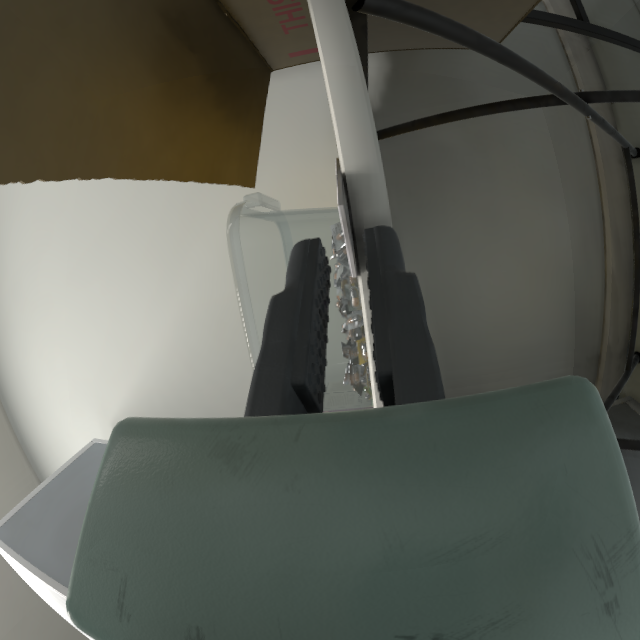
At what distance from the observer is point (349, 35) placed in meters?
0.109

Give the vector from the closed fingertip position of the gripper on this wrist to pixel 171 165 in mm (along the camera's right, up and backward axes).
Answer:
(-151, 107, -134)

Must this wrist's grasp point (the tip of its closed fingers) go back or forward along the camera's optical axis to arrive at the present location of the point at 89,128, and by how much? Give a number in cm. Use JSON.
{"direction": "forward", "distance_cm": 2.1}

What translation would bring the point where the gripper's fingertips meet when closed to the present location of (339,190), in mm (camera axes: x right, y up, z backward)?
(-3, 11, 10)

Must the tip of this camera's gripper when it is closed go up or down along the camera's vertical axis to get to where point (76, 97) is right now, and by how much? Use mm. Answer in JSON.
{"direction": "up", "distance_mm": 99}

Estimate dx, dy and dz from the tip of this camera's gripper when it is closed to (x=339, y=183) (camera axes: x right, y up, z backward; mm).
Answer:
(-3, 15, 6)

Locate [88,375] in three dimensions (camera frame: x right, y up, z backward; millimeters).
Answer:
(-748, -179, -854)

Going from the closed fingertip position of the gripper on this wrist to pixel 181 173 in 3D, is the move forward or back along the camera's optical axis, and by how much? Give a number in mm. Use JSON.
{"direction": "forward", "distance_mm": 155}

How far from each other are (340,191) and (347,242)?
0.80 inches

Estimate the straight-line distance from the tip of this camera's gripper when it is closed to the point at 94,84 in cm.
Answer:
19.7

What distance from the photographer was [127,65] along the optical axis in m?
0.157

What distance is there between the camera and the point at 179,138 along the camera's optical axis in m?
0.261

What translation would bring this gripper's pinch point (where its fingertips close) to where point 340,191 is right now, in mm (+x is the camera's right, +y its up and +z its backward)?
(-3, 10, 10)

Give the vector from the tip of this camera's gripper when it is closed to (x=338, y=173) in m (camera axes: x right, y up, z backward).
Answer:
(-0.003, 0.023, -0.001)

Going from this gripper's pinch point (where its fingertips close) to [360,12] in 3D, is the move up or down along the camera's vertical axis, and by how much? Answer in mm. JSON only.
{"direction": "up", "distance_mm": 158}

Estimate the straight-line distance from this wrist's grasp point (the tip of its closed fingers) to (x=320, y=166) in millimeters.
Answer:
560

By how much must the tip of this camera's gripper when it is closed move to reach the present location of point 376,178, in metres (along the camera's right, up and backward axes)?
(0.013, 0.020, 0.001)

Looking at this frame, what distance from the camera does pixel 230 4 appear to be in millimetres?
231
